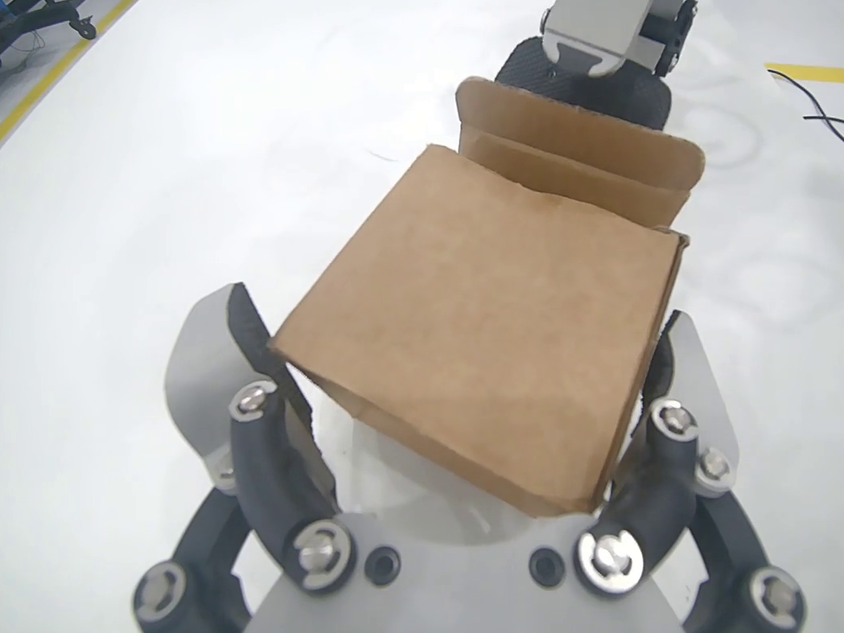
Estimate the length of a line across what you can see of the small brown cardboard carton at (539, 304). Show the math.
Actual span ~ 8.7 cm
Opposite edges: (349, 240), (654, 343)
Span in the image = sqrt((654 - 349)**2 + (343 - 240)**2) = 322 px
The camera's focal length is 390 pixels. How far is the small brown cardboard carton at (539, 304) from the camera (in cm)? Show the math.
Depth = focal length * actual span / span in the image = 390 * 8.7 / 322 = 10.5 cm
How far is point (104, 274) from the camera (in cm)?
19.7
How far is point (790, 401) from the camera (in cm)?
16.3
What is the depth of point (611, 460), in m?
0.085
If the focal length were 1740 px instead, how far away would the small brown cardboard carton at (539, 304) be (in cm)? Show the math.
Depth = focal length * actual span / span in the image = 1740 * 8.7 / 322 = 47.0 cm
